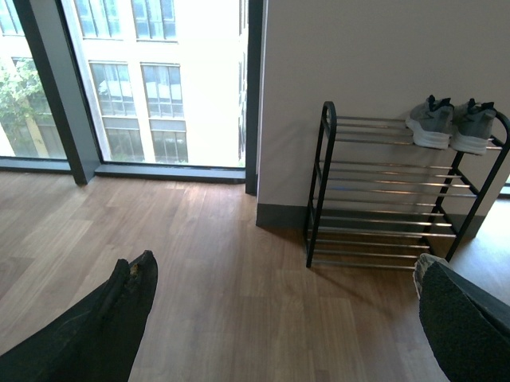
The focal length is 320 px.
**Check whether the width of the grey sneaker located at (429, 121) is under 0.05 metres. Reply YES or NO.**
NO

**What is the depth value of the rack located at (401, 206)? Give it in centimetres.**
109.4 centimetres

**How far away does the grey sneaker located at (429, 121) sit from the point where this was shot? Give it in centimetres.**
80.7 centimetres

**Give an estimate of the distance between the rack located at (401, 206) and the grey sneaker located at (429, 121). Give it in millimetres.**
372 millimetres

